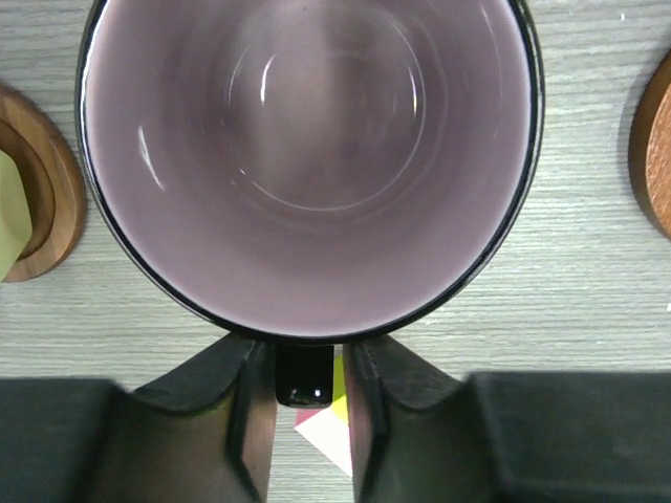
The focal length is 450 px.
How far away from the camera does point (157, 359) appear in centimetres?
22.4

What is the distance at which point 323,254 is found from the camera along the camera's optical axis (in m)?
0.130

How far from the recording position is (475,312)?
0.212m

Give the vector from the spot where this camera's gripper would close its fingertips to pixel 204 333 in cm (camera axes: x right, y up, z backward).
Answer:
(-5.5, -2.1, -6.9)

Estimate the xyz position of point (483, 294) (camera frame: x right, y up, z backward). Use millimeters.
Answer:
(67, -20, -208)

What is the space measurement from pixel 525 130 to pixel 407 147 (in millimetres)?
78

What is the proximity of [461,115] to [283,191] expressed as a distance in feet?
0.237

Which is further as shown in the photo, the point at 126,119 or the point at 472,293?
the point at 472,293

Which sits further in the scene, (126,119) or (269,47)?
(269,47)

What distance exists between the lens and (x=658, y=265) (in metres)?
0.202

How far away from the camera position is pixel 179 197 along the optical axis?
0.112 metres

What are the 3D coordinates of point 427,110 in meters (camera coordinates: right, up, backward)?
(0.030, 0.046, -0.149)

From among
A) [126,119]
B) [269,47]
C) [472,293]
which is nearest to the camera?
[126,119]

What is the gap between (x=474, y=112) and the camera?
10.5cm

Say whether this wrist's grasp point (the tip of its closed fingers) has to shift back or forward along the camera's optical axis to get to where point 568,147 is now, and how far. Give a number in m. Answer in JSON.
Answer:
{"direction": "forward", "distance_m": 0.032}

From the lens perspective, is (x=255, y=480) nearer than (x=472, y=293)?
Yes

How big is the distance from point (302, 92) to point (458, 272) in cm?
9.5

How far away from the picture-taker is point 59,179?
17.9cm

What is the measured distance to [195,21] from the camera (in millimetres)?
109

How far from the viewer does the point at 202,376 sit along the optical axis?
0.270 ft

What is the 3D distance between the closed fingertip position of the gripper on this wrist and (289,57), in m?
0.085

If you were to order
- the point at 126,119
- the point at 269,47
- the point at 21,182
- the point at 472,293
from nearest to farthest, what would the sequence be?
1. the point at 126,119
2. the point at 269,47
3. the point at 21,182
4. the point at 472,293

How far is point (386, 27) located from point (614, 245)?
0.134m

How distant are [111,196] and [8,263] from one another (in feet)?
0.347

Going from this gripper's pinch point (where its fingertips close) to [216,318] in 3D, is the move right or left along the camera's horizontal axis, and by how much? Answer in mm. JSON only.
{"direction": "left", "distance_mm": 18}

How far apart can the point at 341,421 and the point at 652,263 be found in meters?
0.152

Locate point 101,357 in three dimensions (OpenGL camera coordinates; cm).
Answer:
(-11.9, -5.4, -22.4)
